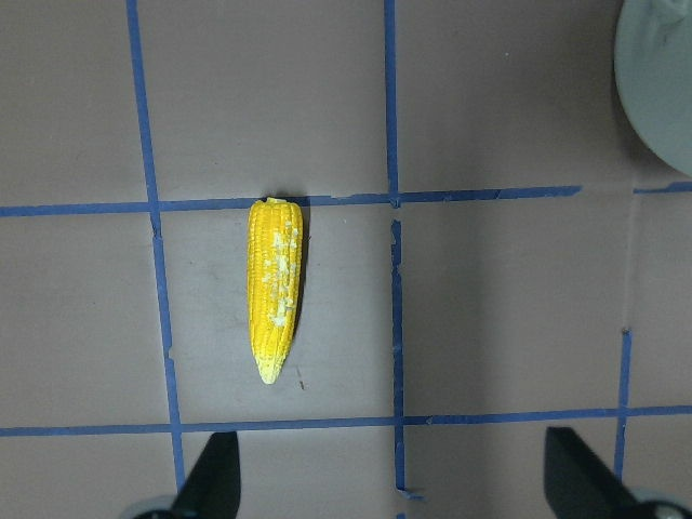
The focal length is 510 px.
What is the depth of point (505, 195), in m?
0.493
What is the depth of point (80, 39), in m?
0.459
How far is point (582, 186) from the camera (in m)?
0.492
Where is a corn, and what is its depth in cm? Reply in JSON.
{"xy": [275, 224], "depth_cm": 45.8}
